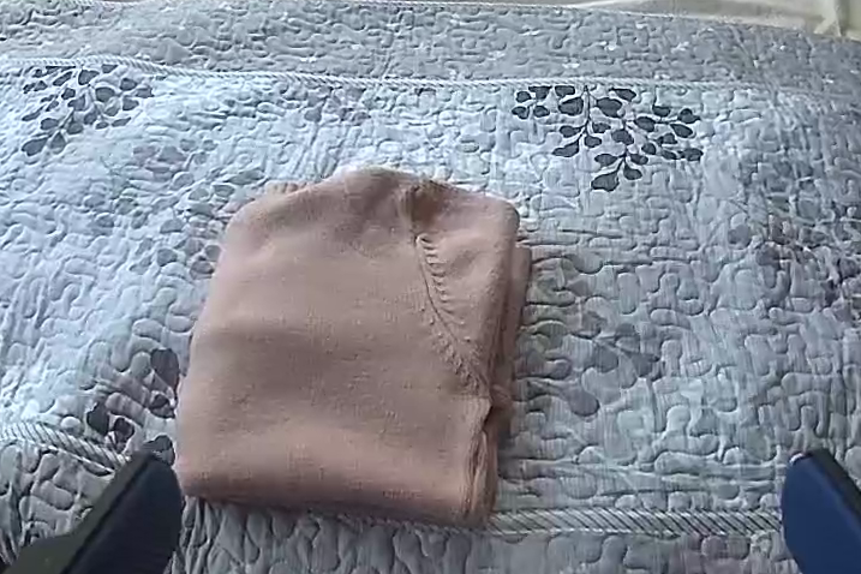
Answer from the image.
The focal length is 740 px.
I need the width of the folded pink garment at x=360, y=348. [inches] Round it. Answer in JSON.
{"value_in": 9}
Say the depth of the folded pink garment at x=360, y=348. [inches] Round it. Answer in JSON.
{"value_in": 19}
